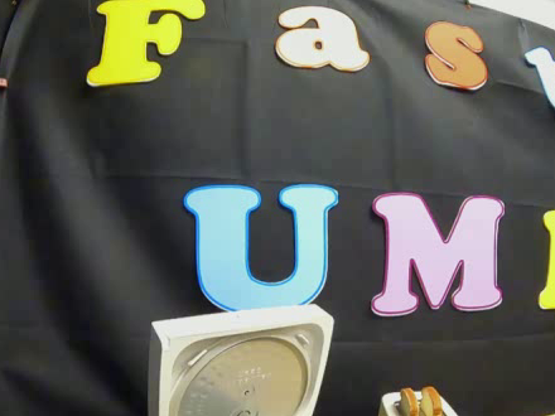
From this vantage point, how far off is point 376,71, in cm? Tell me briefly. The camera is separated from point 376,71 by 94.5 centimetres.
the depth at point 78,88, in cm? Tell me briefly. In this image, the depth of point 78,88 is roughly 84.5 centimetres.
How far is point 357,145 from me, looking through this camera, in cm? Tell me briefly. The camera sees point 357,145 at a depth of 90.2 centimetres.
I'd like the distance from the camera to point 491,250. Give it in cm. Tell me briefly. From the viewpoint of this photo, point 491,250 is 87.6 centimetres away.
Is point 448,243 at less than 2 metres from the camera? Yes.
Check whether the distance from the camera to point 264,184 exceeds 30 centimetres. Yes.
